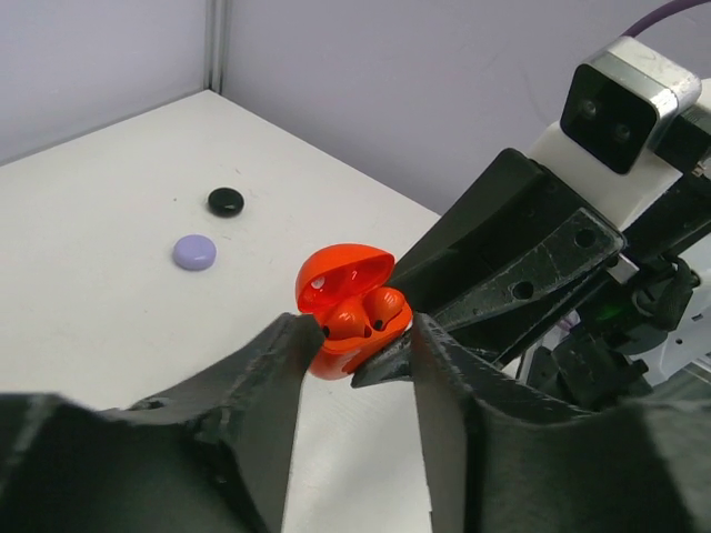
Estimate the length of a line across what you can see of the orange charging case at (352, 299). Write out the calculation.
Actual size ~ 4.5 cm
Opposite edges: (341, 244), (364, 360)
Size in the image = sqrt((364 - 341)**2 + (360 - 244)**2) = 118 px
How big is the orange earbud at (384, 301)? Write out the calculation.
Actual size ~ 1.6 cm
Opposite edges: (369, 318), (396, 290)
Size in the image = sqrt((396 - 369)**2 + (318 - 290)**2) = 39 px
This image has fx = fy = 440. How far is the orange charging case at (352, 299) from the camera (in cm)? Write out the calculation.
Distance from the camera = focal length * actual size / size in the image = 440 * 4.5 / 118 = 16.8 cm
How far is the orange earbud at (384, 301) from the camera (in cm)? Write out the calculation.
Distance from the camera = focal length * actual size / size in the image = 440 * 1.6 / 39 = 18.1 cm
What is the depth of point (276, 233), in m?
0.61
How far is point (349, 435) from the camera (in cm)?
43.9
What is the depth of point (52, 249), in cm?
49.3
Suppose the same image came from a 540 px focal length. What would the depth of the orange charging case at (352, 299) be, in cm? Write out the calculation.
Distance from the camera = focal length * actual size / size in the image = 540 * 4.5 / 118 = 20.6 cm
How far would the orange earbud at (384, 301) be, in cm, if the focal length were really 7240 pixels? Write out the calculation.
Distance from the camera = focal length * actual size / size in the image = 7240 * 1.6 / 39 = 297.0 cm
